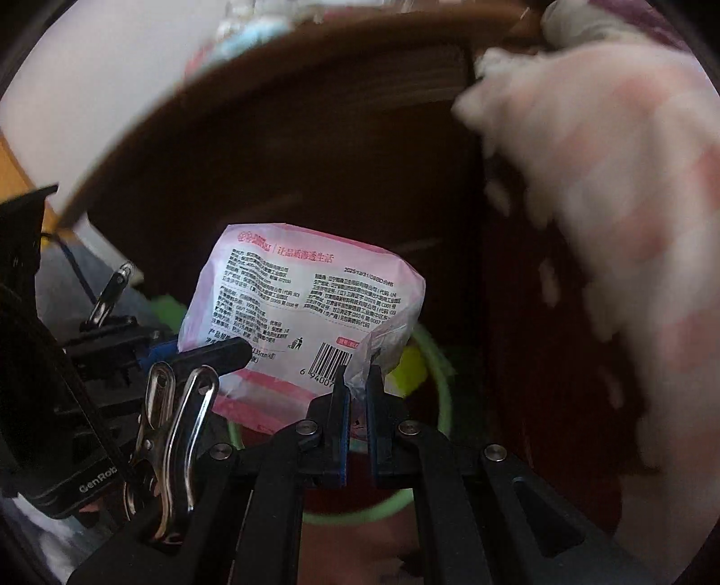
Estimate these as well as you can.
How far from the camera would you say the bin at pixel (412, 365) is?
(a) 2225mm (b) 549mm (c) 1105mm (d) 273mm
d
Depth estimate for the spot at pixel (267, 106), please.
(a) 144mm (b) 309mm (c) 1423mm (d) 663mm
a
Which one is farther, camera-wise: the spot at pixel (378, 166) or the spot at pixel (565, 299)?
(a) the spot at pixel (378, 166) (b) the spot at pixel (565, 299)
a
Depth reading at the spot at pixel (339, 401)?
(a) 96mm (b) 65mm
a
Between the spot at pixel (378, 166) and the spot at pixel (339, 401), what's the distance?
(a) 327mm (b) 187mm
b
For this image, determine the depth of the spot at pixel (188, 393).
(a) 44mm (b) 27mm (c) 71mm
c
